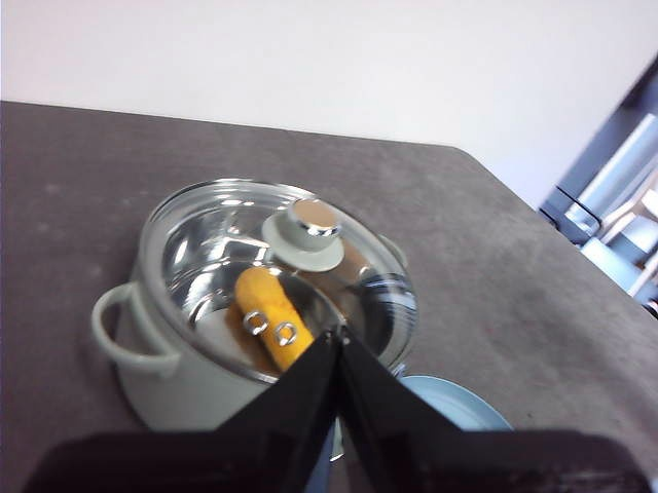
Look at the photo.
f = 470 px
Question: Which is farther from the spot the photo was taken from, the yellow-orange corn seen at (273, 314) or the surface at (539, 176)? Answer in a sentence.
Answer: Of the yellow-orange corn seen at (273, 314) and the surface at (539, 176), the one farther from the camera is the surface at (539, 176).

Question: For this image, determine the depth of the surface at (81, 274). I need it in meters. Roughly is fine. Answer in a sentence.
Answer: From where the picture was taken, the surface at (81, 274) is about 0.48 meters away.

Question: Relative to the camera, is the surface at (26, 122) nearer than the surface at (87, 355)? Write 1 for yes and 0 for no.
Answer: 0

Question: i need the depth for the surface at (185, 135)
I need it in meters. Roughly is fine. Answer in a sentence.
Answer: Seen from the camera, the surface at (185, 135) lies at a depth of 0.76 meters.

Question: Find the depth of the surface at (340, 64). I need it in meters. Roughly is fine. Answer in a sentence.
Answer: Relative to the camera, the surface at (340, 64) sits at a depth of 0.87 meters.

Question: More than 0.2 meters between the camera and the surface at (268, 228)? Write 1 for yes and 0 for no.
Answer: 1

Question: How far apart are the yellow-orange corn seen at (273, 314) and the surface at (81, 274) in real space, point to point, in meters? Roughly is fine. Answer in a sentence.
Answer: In the real scene, the yellow-orange corn seen at (273, 314) and the surface at (81, 274) are separated by 0.21 meters, point to point.

